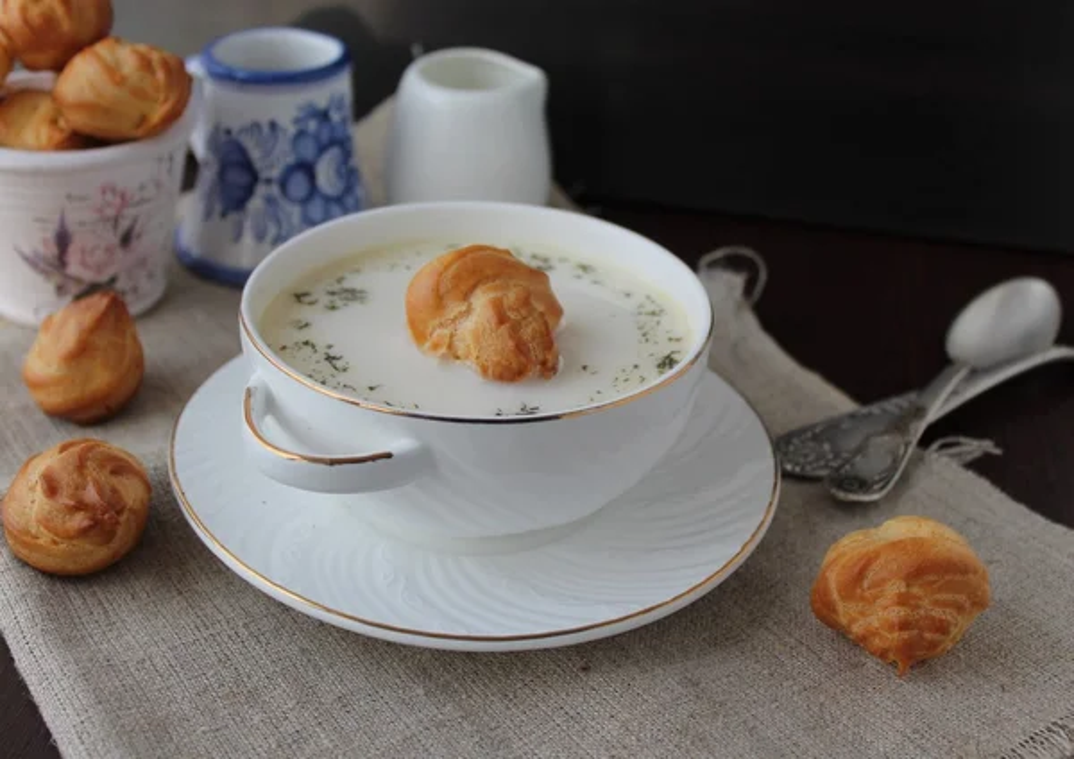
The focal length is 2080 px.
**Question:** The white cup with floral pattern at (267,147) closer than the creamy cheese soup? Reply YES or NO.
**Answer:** NO

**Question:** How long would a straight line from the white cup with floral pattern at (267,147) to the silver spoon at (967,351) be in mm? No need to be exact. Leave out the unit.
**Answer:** 248

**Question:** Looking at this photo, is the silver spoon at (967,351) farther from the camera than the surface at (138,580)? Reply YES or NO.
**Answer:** YES

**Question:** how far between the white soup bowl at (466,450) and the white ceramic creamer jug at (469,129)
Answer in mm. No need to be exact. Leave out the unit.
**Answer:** 243

